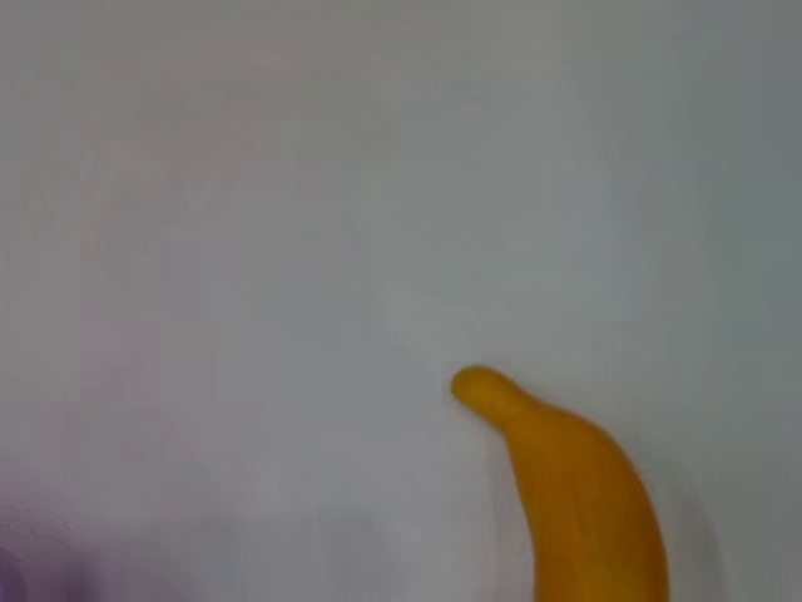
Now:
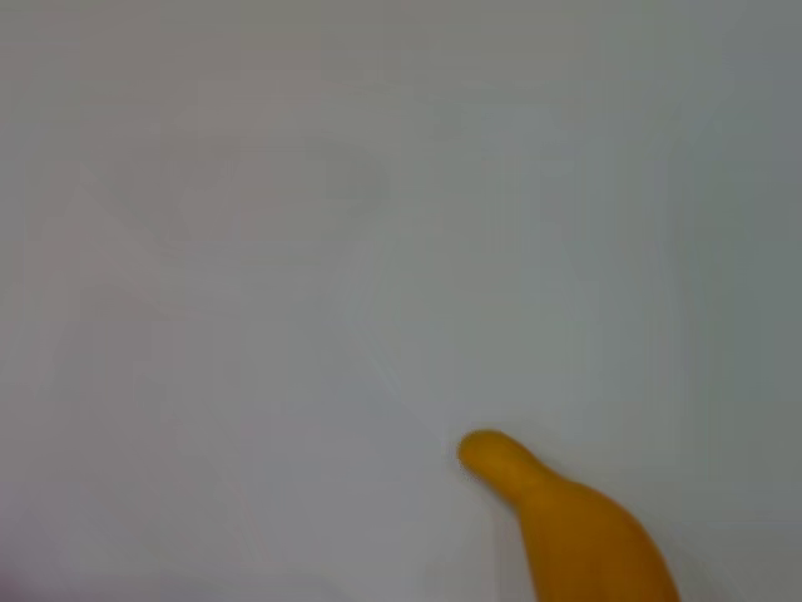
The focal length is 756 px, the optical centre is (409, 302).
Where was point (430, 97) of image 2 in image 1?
[405, 45]
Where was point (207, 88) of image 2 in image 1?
[190, 57]
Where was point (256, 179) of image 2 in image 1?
[246, 145]
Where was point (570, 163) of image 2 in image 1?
[545, 101]
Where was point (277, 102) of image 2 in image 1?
[258, 65]
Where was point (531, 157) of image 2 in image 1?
[507, 98]
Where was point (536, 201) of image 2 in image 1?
[514, 142]
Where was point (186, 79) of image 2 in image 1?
[169, 50]
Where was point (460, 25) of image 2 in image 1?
out of view
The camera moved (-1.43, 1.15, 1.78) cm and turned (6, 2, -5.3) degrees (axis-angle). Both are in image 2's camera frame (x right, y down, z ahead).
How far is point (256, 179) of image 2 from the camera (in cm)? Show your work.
Same point in image 1: (246, 145)
Lens distortion: small
With the camera's turn undone = (246, 145) rotated by (-6, -2, 5.3) degrees = (233, 210)
Disparity in y = 210 - 179 = 31 px
Pixels from centre = 210 - 302 = -92 px
Depth = (focal length · move down - pixels from centre · move ahead) / disparity = (756 · 1.15 - (-92) · 1.78) / 31 = (869.4 - (-163.76)) / 31 = 1033.16 / 31 = 33.3 cm
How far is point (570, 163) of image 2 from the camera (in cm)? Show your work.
Same point in image 1: (545, 101)
Lens distortion: small
With the camera's turn undone = (545, 101) rotated by (-6, -2, 5.3) degrees = (529, 196)
Disparity in x = 529 - 570 = -41 px
Pixels from centre = 529 - 409 = 120 px
Depth = (focal length · move right - pixels from centre · move ahead) / disparity = (756 · (-1.43) - 120 · 1.78) / (-41) = (-1081.08 - 213.6) / (-41) = -1294.68 / (-41) = 31.6 cm
